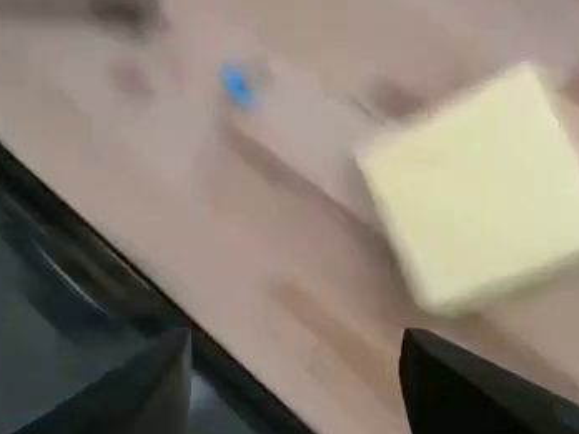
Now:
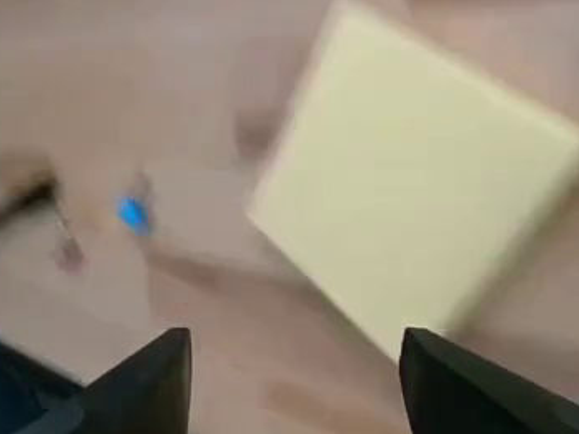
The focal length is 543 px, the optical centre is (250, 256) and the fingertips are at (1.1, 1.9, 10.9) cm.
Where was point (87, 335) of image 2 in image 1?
[98, 161]
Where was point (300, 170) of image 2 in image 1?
[419, 154]
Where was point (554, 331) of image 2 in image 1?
[539, 337]
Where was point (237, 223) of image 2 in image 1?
[335, 148]
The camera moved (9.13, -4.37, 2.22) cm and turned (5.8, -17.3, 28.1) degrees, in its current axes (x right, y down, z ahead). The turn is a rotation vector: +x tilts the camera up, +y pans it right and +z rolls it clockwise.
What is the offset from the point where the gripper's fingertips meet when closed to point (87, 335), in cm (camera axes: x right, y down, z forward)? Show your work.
Match in image 1: (98, 161)
Lens distortion: small
Without the rotation = (98, 161) rotated by (-5.8, 17.3, -28.1) degrees = (248, 258)
Parallax in x = 248 − 87 = 161 px
Pixels from centre = 248 − 250 = -2 px
Depth = (focal length × move right − pixels from centre × move ahead) ÷ parallax = (543 × 9.13 − (-2) × 2.22) ÷ 161 = (4957.59 − (-4.44)) ÷ 161 = 4962.03 ÷ 161 = 30.8 cm
Right of the camera = (x − centre x) × depth ÷ focal length = (87 − 250) × 30.8 ÷ 543 = -9.2 cm
Down from the camera = (y − centre y) × depth ÷ focal length = (335 − 256) × 30.8 ÷ 543 = 4.5 cm
From the fingertips = (right, down, depth) − fingertips = (-9.2, 4.5, 30.8) − (1.1, 1.9, 10.9) = (-10.3, 2.6, 19.9) cm
Would the fingertips close on that exact spot? no
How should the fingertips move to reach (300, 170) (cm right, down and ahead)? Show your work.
Match in image 1: (419, 154)
Lens distortion: small
Without the rotation = (419, 154) rotated by (-5.8, 17.3, -28.1) degrees = (543, 81)
Parallax in x = 543 − 300 = 243 px
Pixels from centre = 543 − 250 = 293 px
Depth = (focal length × move right − pixels from centre × move ahead) ÷ parallax = (543 × 9.13 − 293 × 2.22) ÷ 243 = (4957.59 − 650.46) ÷ 243 = 4307.13 ÷ 243 = 17.7 cm
Right of the camera = (x − centre x) × depth ÷ focal length = (300 − 250) × 17.7 ÷ 543 = 1.6 cm
Down from the camera = (y − centre y) × depth ÷ focal length = (170 − 256) × 17.7 ÷ 543 = -2.8 cm
From the fingertips = (right, down, depth) − fingertips = (1.6, -2.8, 17.7) − (1.1, 1.9, 10.9) = (0.5, -4.7, 6.8) cm
Would the fingertips close on that exact spot? no
